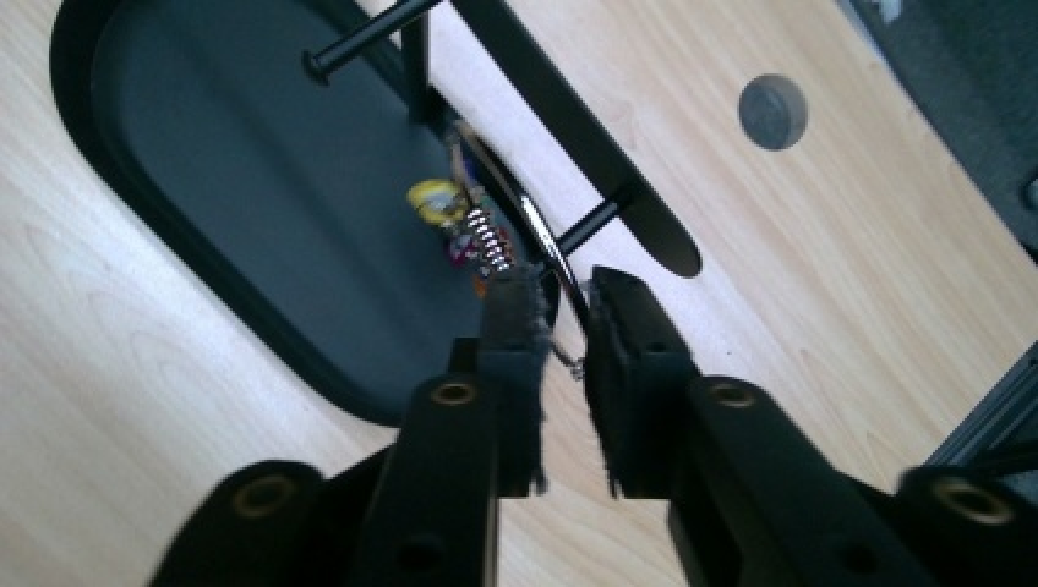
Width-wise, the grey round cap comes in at 50 mm.
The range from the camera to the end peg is 120 mm.
